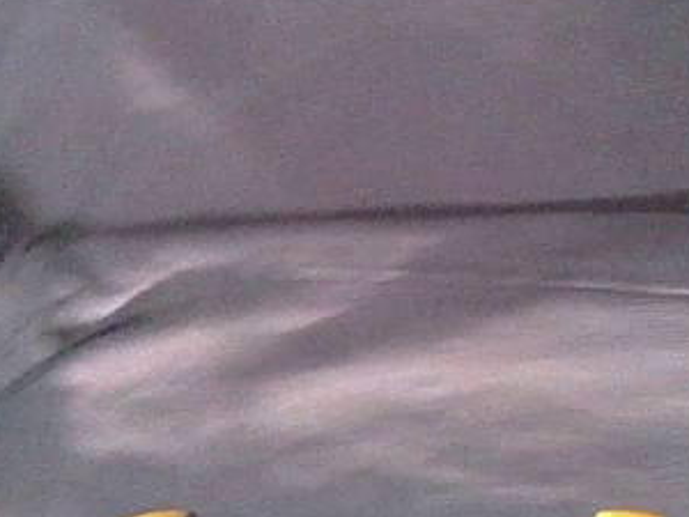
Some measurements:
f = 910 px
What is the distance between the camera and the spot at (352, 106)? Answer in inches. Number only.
9.5
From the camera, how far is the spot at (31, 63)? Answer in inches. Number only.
13.7
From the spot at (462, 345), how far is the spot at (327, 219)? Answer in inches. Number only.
2.1
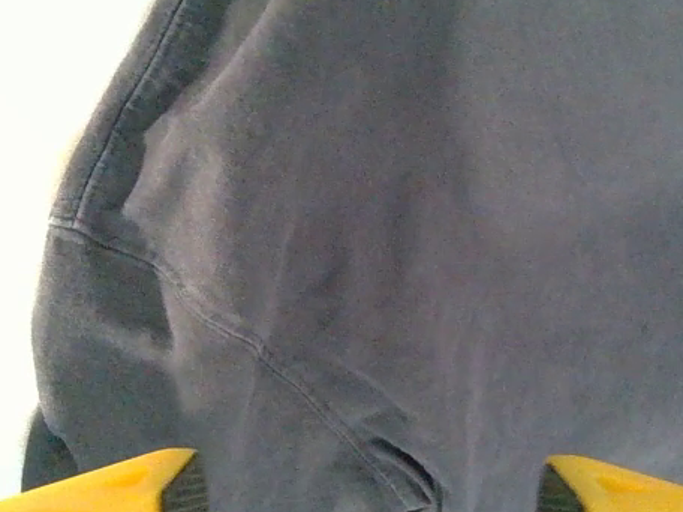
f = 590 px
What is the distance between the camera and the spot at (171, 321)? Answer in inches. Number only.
9.3
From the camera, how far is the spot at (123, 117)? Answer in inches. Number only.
8.4
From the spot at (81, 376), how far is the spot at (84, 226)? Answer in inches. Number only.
2.2
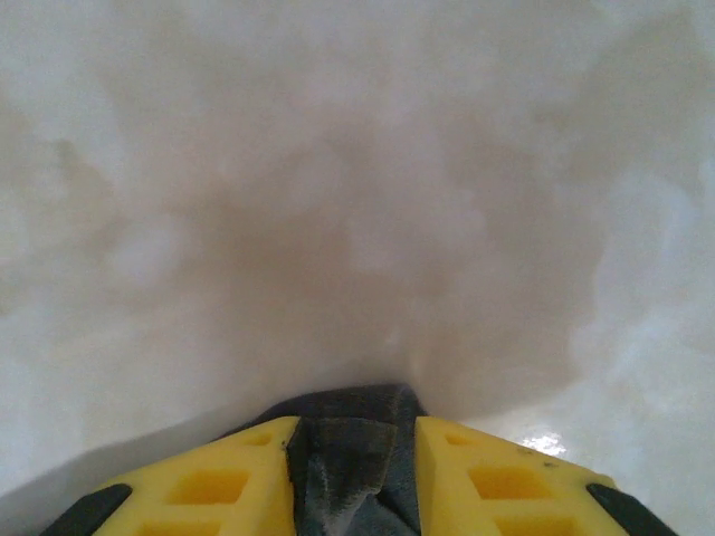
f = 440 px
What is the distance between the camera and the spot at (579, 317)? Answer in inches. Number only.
3.7
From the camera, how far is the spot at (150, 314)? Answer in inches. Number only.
3.6
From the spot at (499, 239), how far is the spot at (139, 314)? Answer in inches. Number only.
3.0
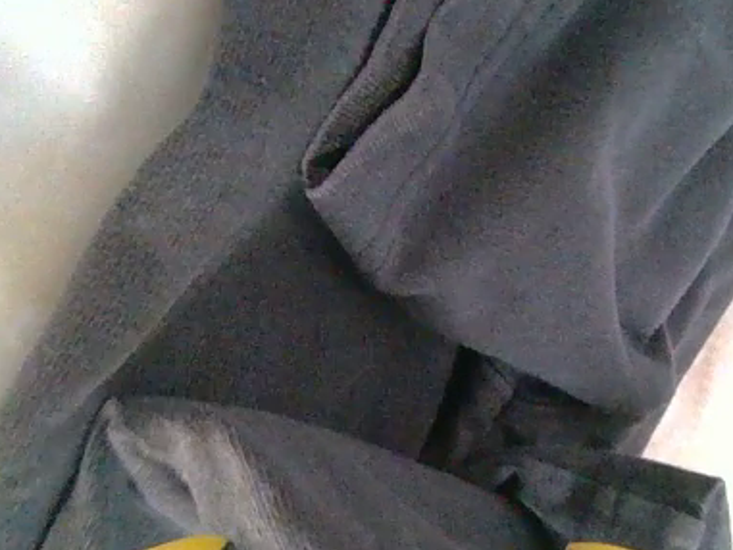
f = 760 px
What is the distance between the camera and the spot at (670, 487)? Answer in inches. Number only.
6.0
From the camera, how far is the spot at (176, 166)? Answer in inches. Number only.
4.7
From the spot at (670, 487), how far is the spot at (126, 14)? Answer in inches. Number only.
5.2
